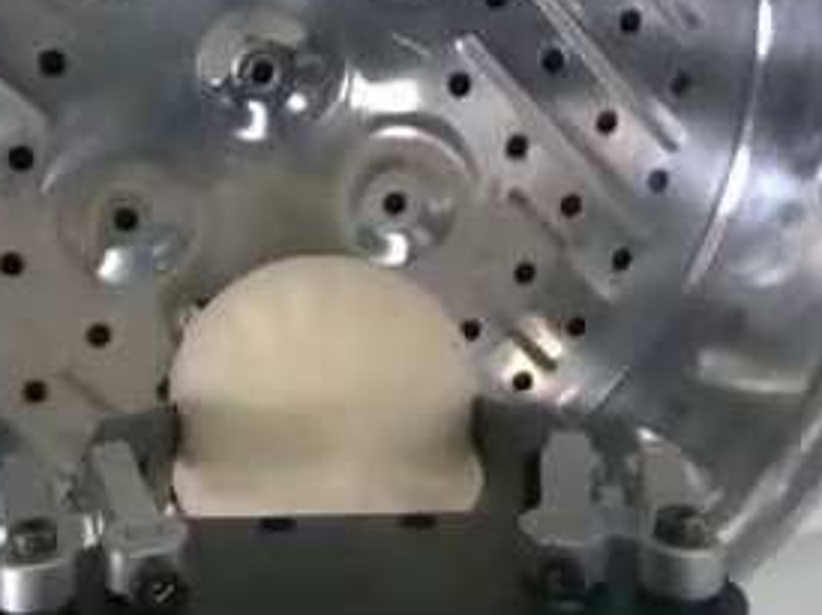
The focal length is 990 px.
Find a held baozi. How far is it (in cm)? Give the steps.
Pixel: (325, 382)
Endpoints: (172, 385), (478, 385)
Span in pixels = 478 - 172 = 306 px
Actual span ~ 7.4 cm
Depth = focal length * actual span / span in pixels = 990 * 7.4 / 306 = 23.9 cm
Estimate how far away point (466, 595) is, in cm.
14.7
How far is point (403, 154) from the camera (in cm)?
25.9
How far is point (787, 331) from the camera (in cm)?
24.9
